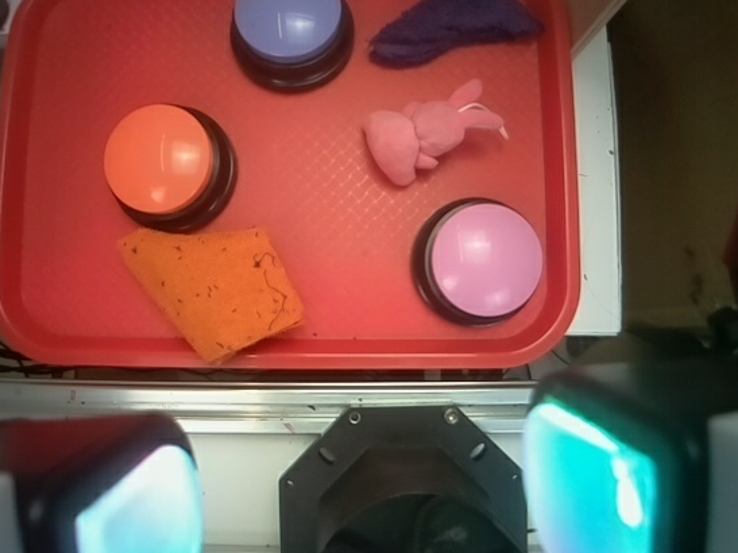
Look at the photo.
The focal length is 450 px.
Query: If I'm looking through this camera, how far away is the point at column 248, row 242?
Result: 27.1 cm.
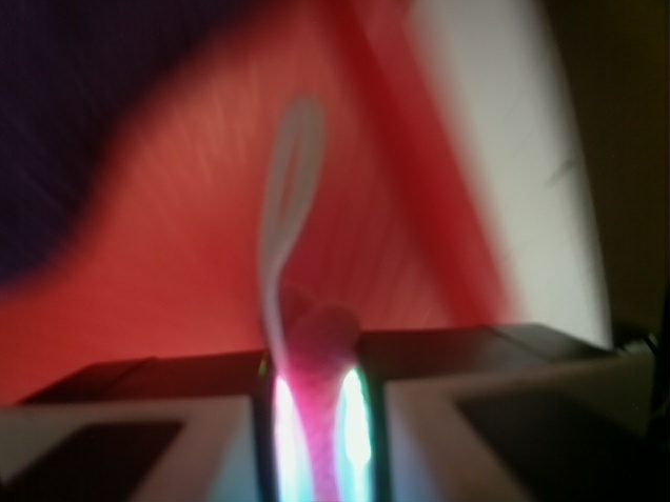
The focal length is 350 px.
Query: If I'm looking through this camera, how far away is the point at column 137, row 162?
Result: 8.1 cm.
